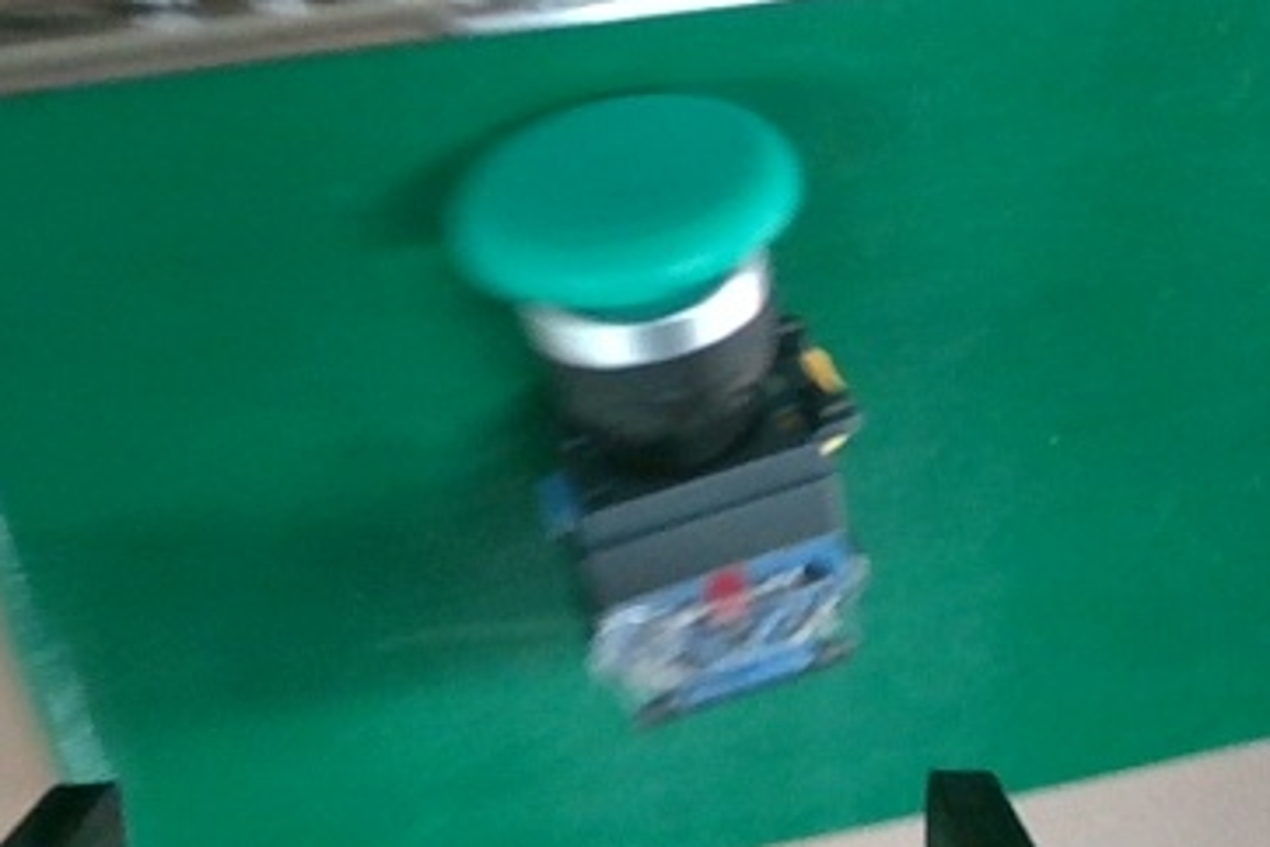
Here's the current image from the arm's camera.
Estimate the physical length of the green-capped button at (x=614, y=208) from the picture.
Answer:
Roughly 1.6 inches.
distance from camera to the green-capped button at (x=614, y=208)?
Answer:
Roughly 6.3 inches.
